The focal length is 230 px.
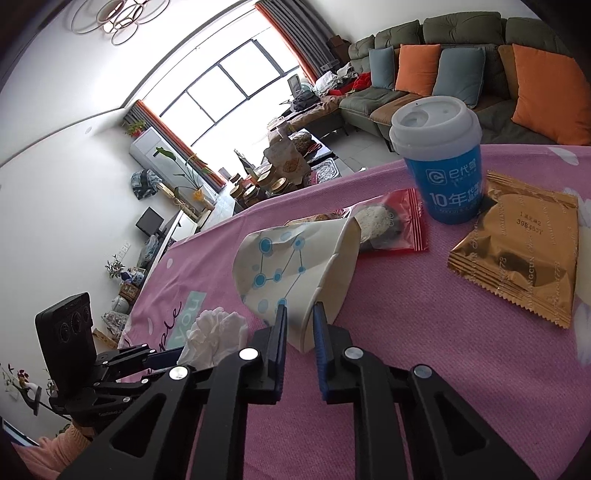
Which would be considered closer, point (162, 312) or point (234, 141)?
point (162, 312)

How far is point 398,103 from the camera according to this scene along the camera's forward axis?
1118mm

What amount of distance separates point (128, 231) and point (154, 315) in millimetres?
2740

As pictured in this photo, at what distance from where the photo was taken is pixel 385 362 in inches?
4.13

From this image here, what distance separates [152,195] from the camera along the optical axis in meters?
2.880

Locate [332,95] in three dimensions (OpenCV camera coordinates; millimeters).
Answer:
(415, -1843, 2129)

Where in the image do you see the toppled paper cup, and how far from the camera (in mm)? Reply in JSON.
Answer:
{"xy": [295, 266], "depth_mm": 130}

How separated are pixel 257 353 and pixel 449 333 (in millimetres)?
94

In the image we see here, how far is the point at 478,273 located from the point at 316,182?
0.906 metres

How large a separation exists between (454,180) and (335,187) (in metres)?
0.135

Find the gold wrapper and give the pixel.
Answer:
(517, 251)

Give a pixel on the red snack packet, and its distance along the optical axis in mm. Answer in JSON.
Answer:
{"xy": [391, 221], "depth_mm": 151}

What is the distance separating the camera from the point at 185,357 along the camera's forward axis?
16.0 centimetres

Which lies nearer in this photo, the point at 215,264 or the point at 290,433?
the point at 290,433

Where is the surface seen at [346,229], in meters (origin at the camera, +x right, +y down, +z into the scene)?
(0.028, -0.014, 0.125)

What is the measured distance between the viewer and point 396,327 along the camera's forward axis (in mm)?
113

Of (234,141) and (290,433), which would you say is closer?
(290,433)

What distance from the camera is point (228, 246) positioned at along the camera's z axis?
0.967 ft

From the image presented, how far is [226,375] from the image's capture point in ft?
0.214

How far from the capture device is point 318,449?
90 millimetres
